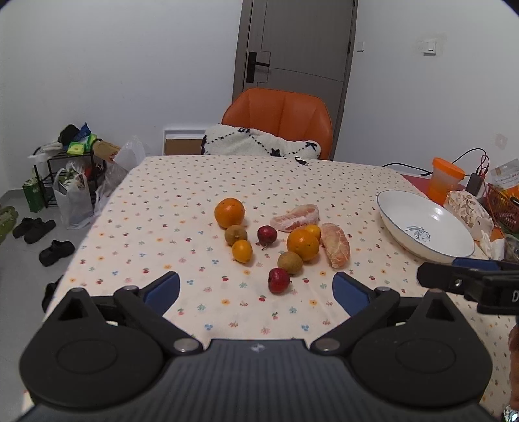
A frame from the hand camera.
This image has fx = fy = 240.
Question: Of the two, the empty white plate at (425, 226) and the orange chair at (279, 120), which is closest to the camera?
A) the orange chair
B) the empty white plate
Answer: B

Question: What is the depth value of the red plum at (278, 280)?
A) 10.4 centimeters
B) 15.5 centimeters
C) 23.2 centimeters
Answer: C

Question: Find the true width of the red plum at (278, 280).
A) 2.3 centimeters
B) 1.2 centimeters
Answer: A

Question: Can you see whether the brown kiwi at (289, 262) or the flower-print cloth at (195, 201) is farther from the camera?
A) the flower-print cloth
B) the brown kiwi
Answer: A

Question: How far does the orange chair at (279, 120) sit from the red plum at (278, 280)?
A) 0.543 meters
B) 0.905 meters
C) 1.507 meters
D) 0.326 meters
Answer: B

